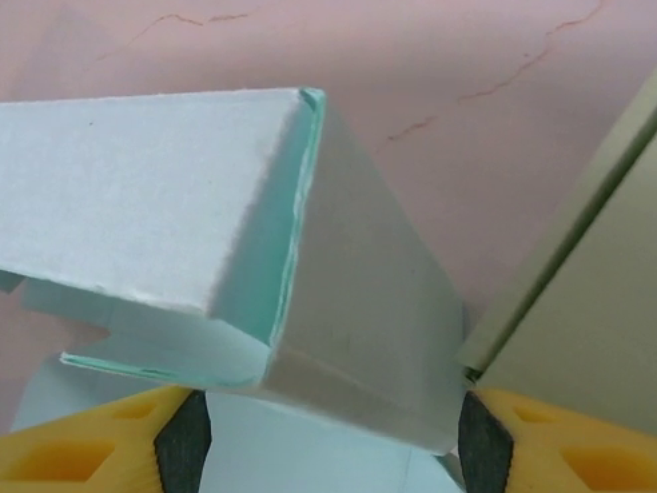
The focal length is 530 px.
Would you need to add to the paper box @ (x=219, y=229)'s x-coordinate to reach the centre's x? yes
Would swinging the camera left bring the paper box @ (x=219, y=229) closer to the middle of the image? yes
